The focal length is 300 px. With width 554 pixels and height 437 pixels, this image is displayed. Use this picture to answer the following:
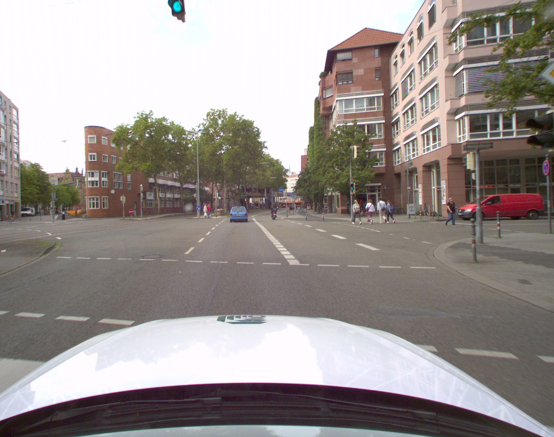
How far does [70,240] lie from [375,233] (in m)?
13.8

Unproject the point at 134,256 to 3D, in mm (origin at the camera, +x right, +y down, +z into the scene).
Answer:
(-4269, 1114, 8439)

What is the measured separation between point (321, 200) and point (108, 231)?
37.6 meters

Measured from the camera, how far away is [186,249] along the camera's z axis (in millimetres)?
9760

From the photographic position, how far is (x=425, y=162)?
100 feet

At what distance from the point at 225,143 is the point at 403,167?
23.1 meters

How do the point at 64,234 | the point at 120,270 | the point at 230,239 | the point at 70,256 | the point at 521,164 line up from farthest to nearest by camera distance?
the point at 521,164
the point at 64,234
the point at 230,239
the point at 70,256
the point at 120,270

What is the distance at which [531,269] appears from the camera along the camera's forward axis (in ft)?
23.3

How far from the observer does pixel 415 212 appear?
107 feet

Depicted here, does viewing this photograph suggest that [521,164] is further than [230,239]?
Yes

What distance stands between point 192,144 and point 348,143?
33.5 metres

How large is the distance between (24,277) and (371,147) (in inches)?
1525

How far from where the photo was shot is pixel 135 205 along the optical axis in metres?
65.5

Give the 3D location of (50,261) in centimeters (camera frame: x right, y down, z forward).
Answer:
(-632, 120, 758)

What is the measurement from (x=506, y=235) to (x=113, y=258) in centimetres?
1501

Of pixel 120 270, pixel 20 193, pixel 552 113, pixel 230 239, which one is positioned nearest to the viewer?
pixel 552 113

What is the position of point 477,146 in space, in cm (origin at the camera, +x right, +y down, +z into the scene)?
(668, -246, 1103)

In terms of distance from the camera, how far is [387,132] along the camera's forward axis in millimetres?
40051

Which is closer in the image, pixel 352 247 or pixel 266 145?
pixel 352 247

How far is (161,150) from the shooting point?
46708 mm

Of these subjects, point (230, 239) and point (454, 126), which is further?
point (454, 126)

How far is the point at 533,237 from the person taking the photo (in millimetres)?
12599

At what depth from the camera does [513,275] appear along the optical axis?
6.59 meters
